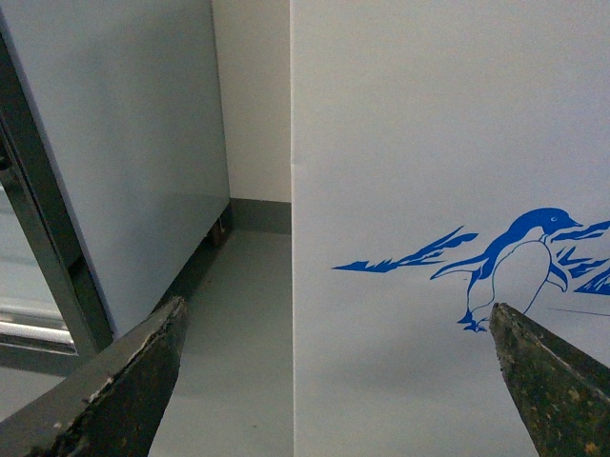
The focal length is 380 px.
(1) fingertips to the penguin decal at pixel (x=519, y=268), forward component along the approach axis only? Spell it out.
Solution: seventeen centimetres
